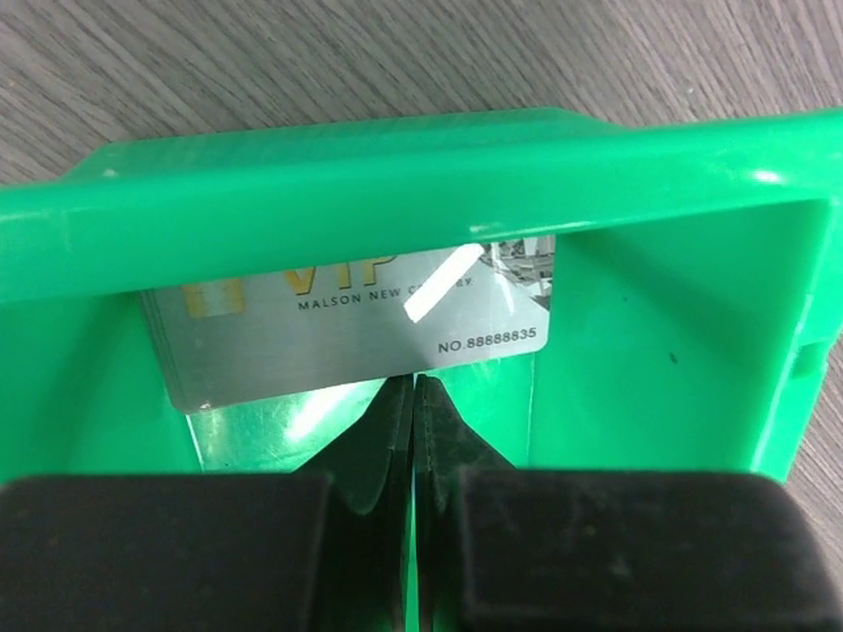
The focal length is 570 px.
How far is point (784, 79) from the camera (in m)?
0.151
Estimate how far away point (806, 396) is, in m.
0.087
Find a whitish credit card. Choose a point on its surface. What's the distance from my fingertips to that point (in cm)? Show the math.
Where the fingertips would meet: pixel (409, 387), depth ~ 14.9 cm
Whitish credit card: pixel (271, 335), depth ~ 12.0 cm
Forward = object depth - fingertip depth = 12.0 - 14.9 = -2.9 cm
Right of the fingertips ~ -2.8 cm
Down from the fingertips ~ -1.5 cm
Distance = sqrt(forward**2 + right**2 + down**2) = sqrt((-2.9)**2 + (-2.8)**2 + (-1.5)**2) = 4.3 cm
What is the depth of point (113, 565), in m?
0.031
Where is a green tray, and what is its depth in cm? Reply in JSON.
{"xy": [214, 223], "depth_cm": 5.6}
